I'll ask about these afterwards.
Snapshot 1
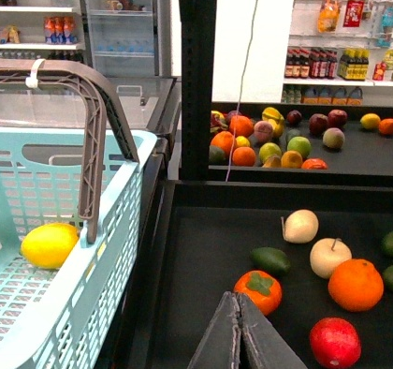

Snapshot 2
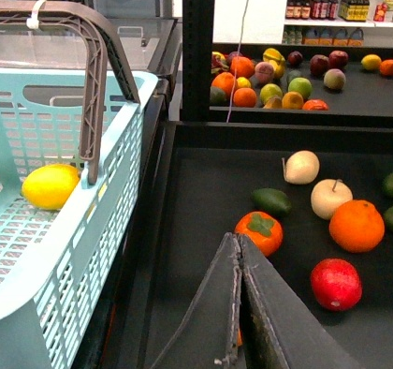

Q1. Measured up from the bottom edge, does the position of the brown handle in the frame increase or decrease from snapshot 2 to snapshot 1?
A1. Decrease

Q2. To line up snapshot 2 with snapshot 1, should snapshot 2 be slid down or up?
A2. Down

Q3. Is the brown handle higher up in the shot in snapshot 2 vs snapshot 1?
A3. Yes

